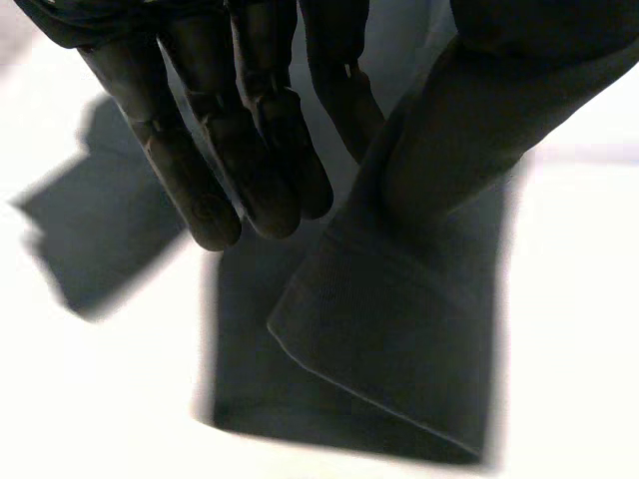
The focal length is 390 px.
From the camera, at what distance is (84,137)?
0.452 meters

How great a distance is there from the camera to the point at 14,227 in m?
0.409

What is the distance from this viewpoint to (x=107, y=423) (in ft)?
0.958

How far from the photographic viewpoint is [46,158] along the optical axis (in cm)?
45.8

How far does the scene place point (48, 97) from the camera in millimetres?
557
